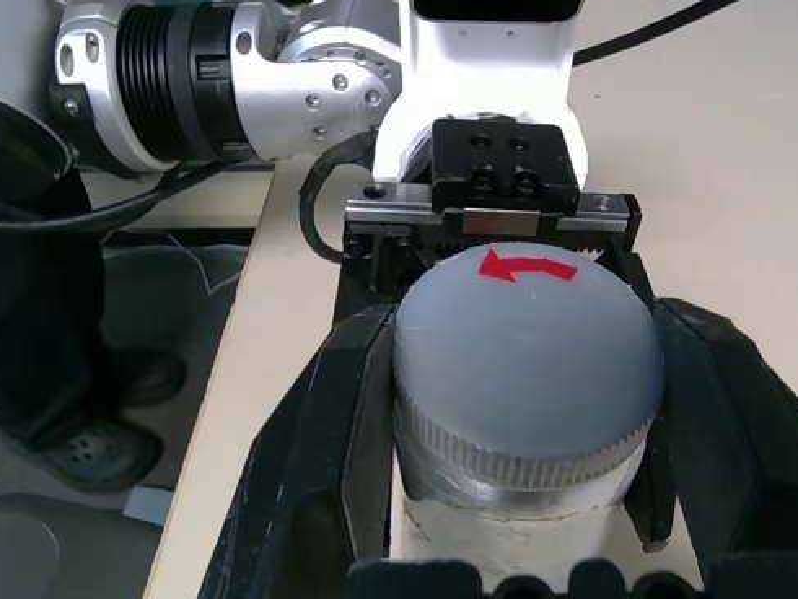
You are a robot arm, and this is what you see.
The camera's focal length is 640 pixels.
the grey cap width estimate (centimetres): 4.9
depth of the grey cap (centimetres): 11.3
